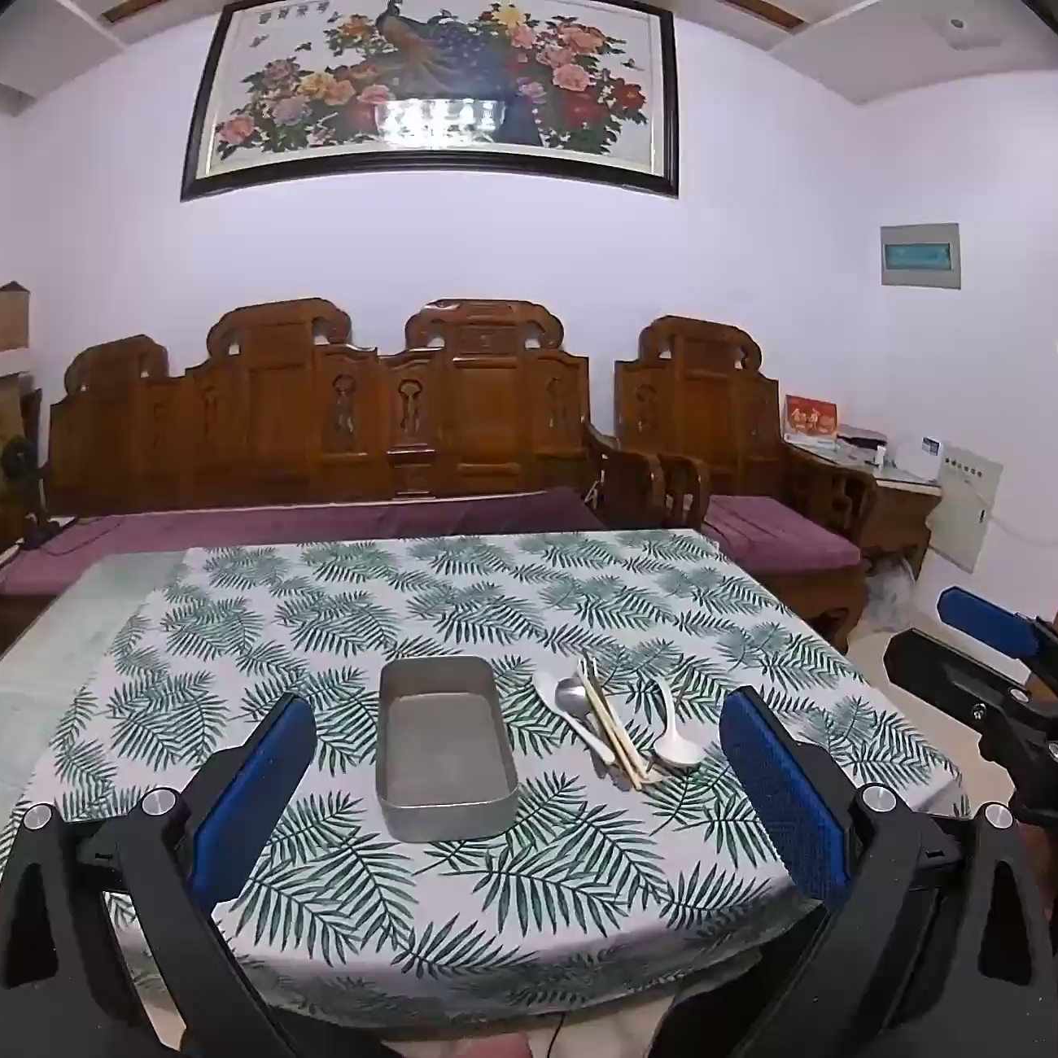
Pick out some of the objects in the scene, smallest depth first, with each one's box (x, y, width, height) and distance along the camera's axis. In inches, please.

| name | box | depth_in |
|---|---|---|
| gray metal tray | [376, 657, 142, 185] | 18.1 |
| white spoon | [652, 676, 52, 92] | 18.4 |
| wooden chopsticks | [578, 658, 69, 133] | 18.9 |
| purple seat cushion | [702, 495, 160, 81] | 51.9 |
| wooden side table | [793, 444, 149, 131] | 57.4 |
| wooden armchair | [614, 317, 263, 226] | 66.1 |
| wooden sofa | [587, 317, 290, 330] | 67.7 |

